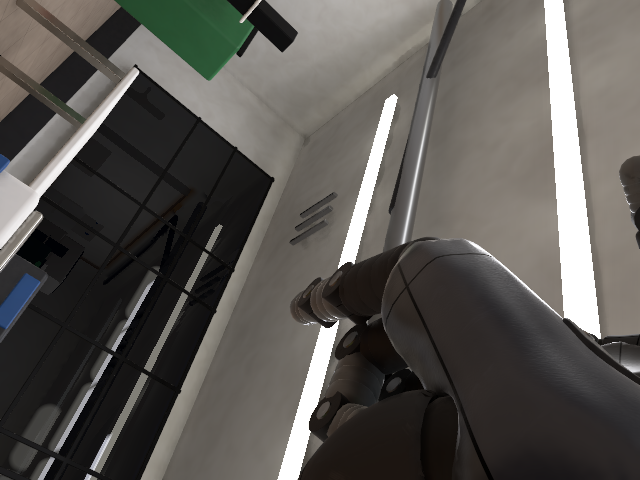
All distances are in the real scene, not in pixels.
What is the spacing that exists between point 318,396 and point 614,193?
2746 millimetres

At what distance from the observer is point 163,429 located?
20.659 feet

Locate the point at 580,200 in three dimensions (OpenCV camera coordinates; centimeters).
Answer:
(171.9, -26.1, 361.0)

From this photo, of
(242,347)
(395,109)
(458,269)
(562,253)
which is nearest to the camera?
(458,269)

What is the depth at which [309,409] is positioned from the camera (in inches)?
178.02

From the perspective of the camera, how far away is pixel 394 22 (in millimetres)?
8065

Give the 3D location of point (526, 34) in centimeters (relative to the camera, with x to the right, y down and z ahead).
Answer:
(222.9, -221.8, 590.5)

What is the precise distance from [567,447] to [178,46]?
4981 mm

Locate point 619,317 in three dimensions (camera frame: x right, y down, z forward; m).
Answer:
(1.649, 0.427, 3.013)

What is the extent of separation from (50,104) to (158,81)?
4.114m

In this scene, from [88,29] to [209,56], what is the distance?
3319 millimetres

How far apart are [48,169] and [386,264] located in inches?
141.76

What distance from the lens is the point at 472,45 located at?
6836 millimetres

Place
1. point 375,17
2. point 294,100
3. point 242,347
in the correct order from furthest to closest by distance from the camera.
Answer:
point 294,100
point 375,17
point 242,347

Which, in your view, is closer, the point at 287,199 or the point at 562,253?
the point at 562,253

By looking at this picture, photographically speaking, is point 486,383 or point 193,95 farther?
point 193,95

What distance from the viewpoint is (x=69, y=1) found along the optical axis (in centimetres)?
506.9

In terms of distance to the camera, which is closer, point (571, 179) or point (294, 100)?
point (571, 179)

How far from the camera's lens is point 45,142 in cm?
668.7

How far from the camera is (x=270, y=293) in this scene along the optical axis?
6.932 meters

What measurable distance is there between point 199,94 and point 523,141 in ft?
18.500

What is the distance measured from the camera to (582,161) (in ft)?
13.145

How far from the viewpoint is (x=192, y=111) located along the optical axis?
849.7cm
